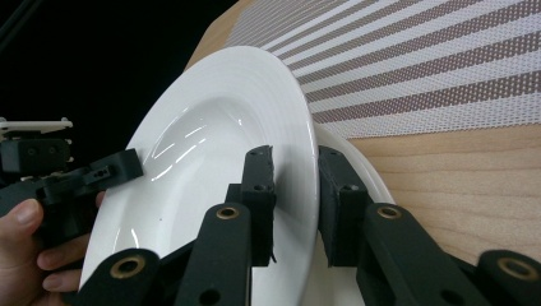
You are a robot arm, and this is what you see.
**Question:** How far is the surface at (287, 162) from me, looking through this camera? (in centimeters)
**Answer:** about 9.6 centimeters

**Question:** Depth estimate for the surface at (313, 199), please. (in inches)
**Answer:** about 3.3 inches

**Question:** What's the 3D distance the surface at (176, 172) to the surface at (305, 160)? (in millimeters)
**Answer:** about 156 millimeters

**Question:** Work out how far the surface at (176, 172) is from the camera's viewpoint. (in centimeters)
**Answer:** about 21.9 centimeters

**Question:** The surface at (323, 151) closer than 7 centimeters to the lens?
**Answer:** nope

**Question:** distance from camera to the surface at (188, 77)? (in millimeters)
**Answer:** about 207 millimeters

